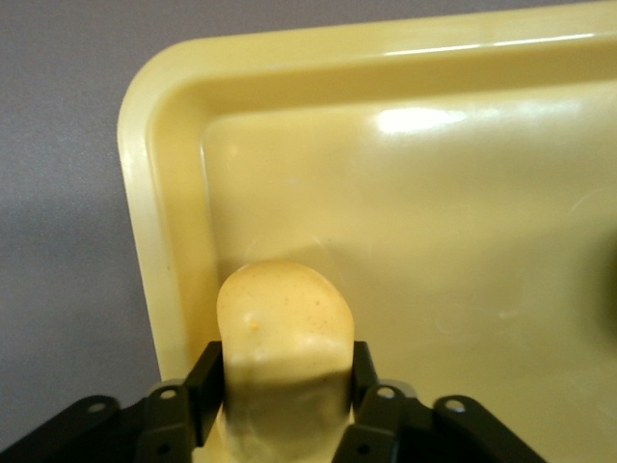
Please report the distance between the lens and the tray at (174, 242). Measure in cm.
16.7 centimetres
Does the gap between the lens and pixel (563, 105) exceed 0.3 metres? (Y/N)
N
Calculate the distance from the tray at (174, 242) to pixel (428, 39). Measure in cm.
13.2 centimetres
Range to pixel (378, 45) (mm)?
135 millimetres
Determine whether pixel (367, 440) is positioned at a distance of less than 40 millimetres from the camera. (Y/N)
N
